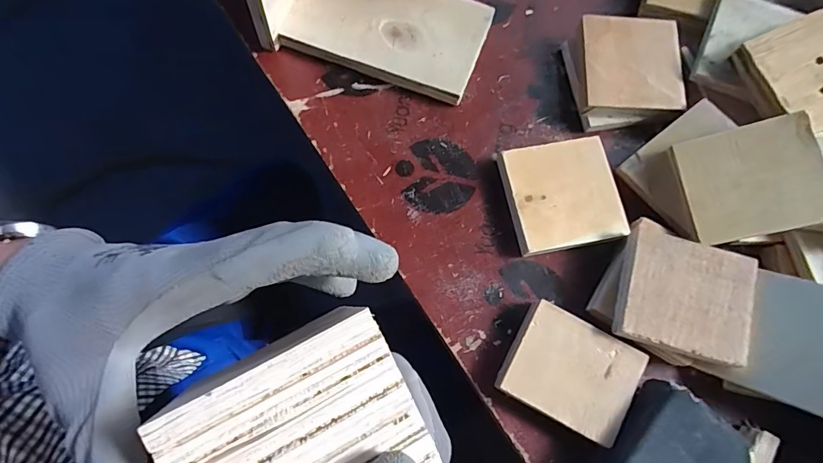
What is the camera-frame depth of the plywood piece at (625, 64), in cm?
38.3
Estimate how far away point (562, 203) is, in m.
0.36
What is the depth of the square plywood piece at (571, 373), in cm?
33.8
